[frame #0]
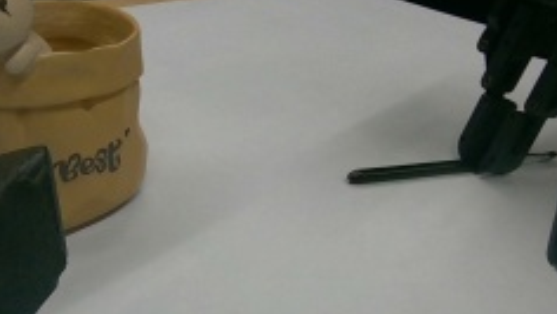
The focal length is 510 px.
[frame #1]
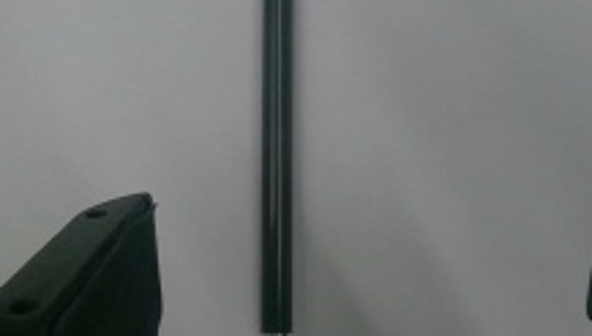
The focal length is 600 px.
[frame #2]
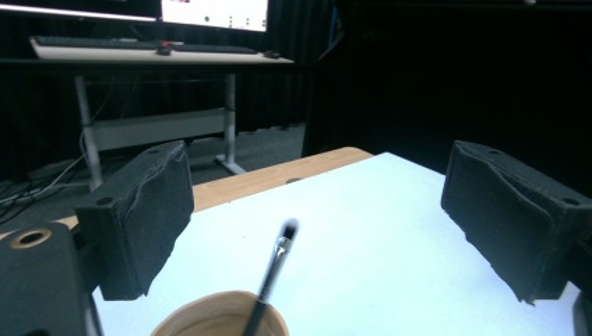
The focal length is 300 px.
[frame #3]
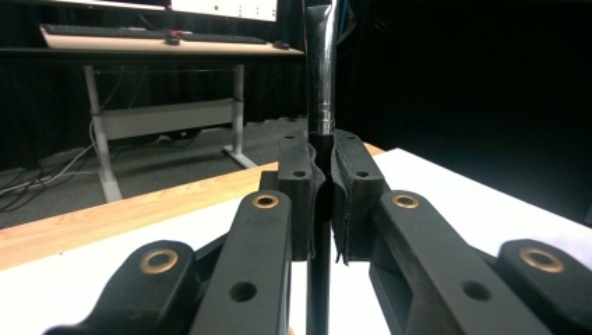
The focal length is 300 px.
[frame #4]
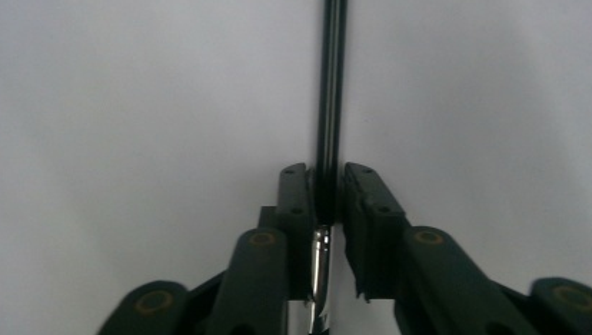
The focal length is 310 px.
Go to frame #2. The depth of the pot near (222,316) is 194 mm.
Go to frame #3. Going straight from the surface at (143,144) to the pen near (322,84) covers 2130 mm.
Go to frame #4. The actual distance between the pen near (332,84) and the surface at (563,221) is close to 96 mm.
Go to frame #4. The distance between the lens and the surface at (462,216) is 110 mm.
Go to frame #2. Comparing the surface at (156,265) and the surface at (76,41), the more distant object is the surface at (76,41).
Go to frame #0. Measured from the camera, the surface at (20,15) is 163 mm away.
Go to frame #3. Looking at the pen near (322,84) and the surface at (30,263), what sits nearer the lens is the pen near (322,84).
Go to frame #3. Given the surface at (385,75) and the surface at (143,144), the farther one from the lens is the surface at (143,144).
